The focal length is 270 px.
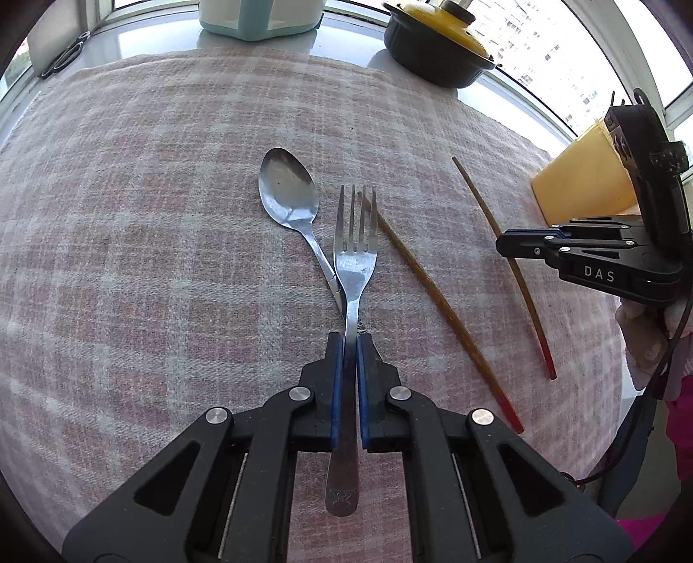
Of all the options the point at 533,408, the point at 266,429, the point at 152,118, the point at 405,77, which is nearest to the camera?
the point at 266,429

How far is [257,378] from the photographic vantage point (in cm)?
11.8

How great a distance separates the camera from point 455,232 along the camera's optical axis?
0.190 metres

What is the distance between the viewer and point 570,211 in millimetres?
220

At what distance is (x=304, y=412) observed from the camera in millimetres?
73

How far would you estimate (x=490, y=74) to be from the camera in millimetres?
400

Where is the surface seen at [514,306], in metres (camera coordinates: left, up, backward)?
(-0.138, -0.027, -0.189)

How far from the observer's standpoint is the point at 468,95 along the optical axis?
1.023 feet

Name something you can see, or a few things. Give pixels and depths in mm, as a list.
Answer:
- checked cloth [173,216]: 127 mm
- fork [353,268]: 147 mm

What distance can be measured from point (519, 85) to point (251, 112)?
0.667 meters

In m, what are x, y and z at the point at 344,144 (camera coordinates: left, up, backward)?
(0.003, 0.096, -0.182)

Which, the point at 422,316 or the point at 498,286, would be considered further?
the point at 498,286

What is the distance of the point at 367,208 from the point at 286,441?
0.467 ft

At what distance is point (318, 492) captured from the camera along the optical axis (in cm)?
10.5

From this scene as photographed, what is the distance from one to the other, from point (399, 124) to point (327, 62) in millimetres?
113

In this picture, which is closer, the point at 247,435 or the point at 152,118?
the point at 247,435

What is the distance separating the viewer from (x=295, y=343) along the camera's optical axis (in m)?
0.129

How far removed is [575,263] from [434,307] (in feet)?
0.314
